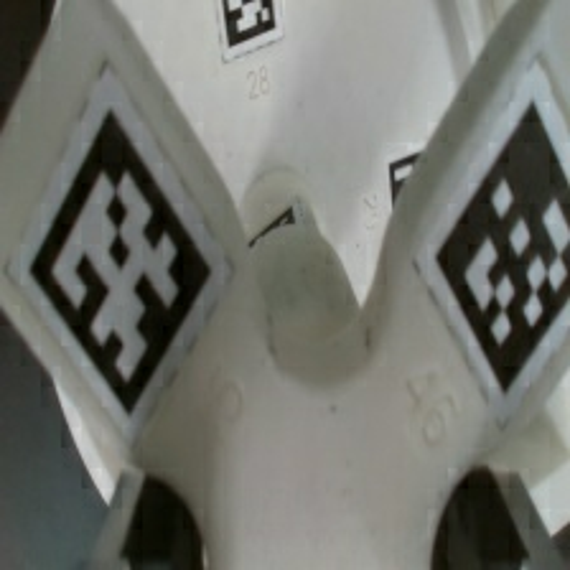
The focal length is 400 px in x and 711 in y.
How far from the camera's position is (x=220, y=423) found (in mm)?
70

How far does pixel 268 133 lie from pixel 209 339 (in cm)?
11.5

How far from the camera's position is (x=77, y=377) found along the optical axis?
0.065 meters

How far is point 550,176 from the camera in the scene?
0.062m

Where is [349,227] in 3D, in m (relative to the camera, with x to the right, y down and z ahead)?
(0.028, -0.014, 0.186)

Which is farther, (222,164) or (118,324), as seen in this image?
(222,164)

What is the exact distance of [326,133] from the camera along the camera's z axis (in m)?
0.177

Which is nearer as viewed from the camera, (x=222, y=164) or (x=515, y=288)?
(x=515, y=288)

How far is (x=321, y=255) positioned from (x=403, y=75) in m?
0.091

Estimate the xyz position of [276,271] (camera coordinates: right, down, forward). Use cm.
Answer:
(-0.3, -0.1, 10.5)

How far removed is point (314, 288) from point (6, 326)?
0.518ft

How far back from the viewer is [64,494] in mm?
200

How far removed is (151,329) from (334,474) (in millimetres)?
35

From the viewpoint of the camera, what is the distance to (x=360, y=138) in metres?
0.178

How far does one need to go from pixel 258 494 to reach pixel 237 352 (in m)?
0.017

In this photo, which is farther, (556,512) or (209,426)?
(556,512)

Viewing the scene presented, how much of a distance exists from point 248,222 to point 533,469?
15.3 cm

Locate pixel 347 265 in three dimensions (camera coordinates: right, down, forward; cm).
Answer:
(2.7, -0.4, 18.9)

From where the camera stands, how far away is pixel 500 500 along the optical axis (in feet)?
0.241

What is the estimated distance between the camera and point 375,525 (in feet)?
0.249

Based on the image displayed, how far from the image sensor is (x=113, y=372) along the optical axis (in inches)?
2.58
